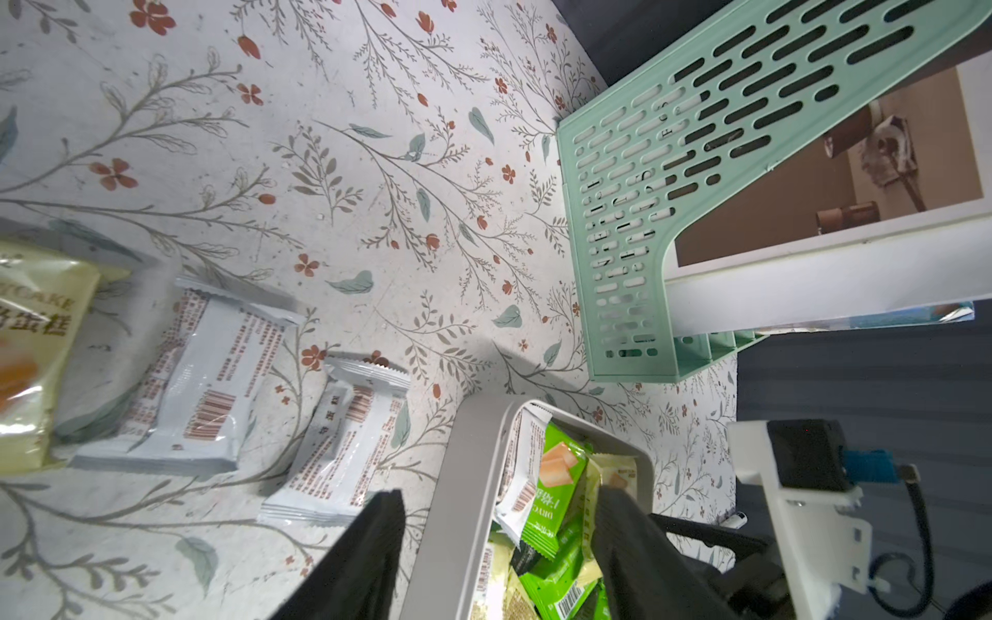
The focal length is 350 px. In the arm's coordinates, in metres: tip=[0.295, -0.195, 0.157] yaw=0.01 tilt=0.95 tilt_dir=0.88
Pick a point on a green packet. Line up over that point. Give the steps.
Green packet: at (563, 461)
Where the gripper would land: (342, 449)
Gap right in the picture ≈ 0.157 m
Gap up in the picture ≈ -0.023 m
Picture right, in the arm's axes = (cos(yaw), sin(yaw)) = (cos(0.01), sin(0.01)) = (1.000, 0.010)
Picture up, in the arm's axes = (-sin(yaw), cos(yaw)) = (-0.010, 1.000)
Move = gap right × picture right + gap up × picture up = 0.157 × (1.000, 0.010) + (-0.023) × (-0.010, 1.000) = (0.157, -0.021) m
Target = tip + move = (0.295, -0.195) + (0.157, -0.021) = (0.452, -0.216) m
Distance to move = √(0.157² + (-0.021)²) = 0.158 m
Lined up already (within 0.02 m)? 0.158 ≥ 0.02, so no
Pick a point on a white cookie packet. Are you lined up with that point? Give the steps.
White cookie packet: at (363, 399)
Where the gripper would land: (342, 449)
Gap right in the picture ≈ 0.008 m
Gap up in the picture ≈ 0.024 m
Picture right, in the arm's axes = (cos(yaw), sin(yaw)) = (cos(0.01), sin(0.01)) = (1.000, 0.010)
Picture up, in the arm's axes = (-sin(yaw), cos(yaw)) = (-0.010, 1.000)
Move = gap right × picture right + gap up × picture up = 0.008 × (1.000, 0.010) + 0.024 × (-0.010, 1.000) = (0.008, 0.024) m
Target = tip + move = (0.295, -0.195) + (0.008, 0.024) = (0.303, -0.171) m
Distance to move = √(0.008² + 0.024²) = 0.025 m
Lined up (within 0.02 m)? 0.025 ≥ 0.02, so no
